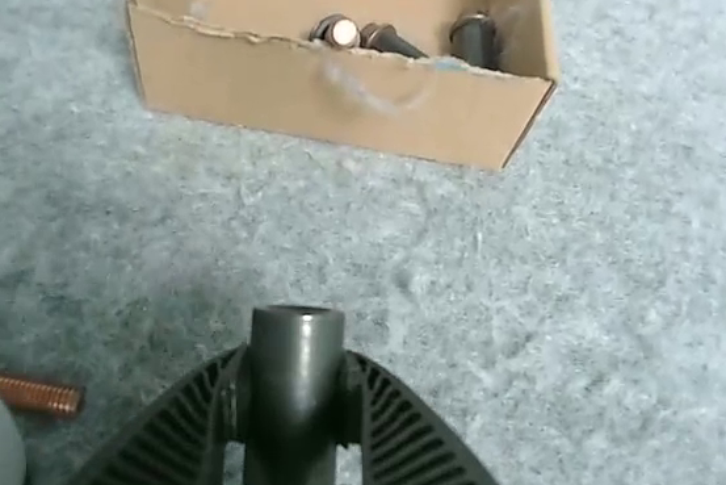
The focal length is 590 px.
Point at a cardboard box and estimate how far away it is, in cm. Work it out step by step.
Position in the image: (323, 100)
Edge pixels: (133, 53), (554, 53)
Size in pixels = 554 - 133 = 421 px
Physical size ≈ 15.1 cm
Depth = focal length * physical size / size in pixels = 590 * 15.1 / 421 = 21.2 cm
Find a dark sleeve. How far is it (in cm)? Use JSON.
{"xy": [294, 333], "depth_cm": 11.8}
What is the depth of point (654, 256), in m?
0.233
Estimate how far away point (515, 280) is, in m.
0.218
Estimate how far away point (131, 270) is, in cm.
20.1
